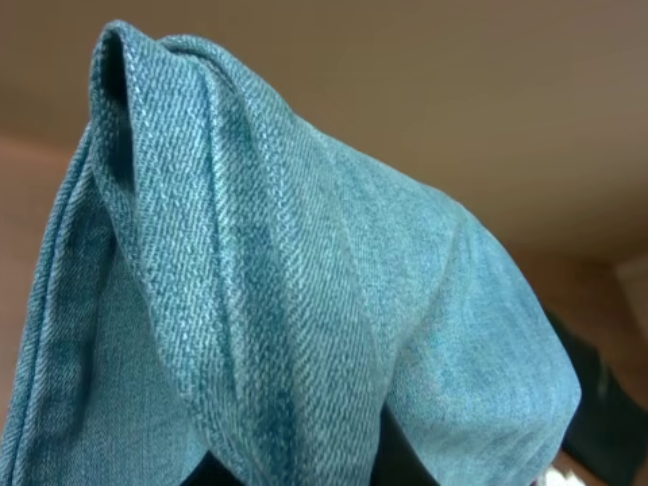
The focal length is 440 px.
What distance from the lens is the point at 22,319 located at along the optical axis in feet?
1.223

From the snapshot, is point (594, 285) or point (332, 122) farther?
point (594, 285)

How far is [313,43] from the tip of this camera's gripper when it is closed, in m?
0.361

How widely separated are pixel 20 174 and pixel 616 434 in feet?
2.685

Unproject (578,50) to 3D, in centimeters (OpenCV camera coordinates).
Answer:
(24.1, -18.2, 41.6)

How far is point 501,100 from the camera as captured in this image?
0.472 m

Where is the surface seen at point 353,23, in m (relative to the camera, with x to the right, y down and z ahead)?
(0.025, -0.187, 0.373)

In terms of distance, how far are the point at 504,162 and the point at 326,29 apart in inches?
12.42

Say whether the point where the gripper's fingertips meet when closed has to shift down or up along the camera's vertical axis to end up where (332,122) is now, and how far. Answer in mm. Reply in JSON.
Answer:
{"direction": "up", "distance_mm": 166}

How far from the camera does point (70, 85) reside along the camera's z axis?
0.405m

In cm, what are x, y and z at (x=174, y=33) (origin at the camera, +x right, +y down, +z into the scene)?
(-12.6, -17.8, 36.6)

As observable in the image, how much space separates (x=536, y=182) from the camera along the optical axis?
622 mm

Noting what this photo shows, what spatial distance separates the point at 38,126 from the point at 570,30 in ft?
1.722

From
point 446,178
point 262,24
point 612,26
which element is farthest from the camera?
point 446,178

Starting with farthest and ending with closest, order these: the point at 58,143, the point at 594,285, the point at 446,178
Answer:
the point at 594,285
the point at 446,178
the point at 58,143

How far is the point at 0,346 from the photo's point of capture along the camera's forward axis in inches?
14.02

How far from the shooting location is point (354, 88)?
440mm

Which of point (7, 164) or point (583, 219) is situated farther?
point (583, 219)

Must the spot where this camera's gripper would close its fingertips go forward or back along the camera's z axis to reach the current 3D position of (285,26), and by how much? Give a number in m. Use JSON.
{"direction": "forward", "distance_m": 0.276}

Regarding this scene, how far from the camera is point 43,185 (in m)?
0.436

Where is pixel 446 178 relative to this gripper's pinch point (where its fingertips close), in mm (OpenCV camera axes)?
(168, -121, 502)

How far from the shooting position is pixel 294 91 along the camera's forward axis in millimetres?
437

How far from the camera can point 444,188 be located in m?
0.618

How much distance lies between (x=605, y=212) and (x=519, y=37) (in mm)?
446

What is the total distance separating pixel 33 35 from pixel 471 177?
1.678ft

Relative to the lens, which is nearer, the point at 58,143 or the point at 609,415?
the point at 58,143
